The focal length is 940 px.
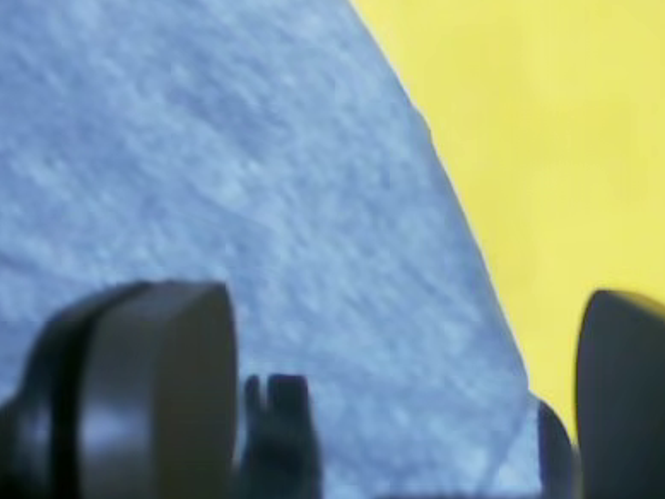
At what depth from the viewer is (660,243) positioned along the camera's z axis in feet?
0.853

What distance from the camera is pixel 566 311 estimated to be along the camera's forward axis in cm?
24.6

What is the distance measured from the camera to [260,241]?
0.223 m

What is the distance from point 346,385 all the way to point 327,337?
12 millimetres

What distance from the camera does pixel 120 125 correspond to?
0.753 feet

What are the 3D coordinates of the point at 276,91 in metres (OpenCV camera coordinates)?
(-0.013, -0.037, 0.233)

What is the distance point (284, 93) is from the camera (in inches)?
9.15

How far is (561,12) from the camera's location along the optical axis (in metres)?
0.276

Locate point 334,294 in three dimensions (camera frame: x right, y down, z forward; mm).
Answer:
(1, 11, 219)

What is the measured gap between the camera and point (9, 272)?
0.212m

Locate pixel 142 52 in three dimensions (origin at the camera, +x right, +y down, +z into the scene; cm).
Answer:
(-4.5, -4.6, 23.6)

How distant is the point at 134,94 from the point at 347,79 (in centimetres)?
5.1

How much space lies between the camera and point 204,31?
238 mm

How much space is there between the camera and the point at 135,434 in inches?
3.26
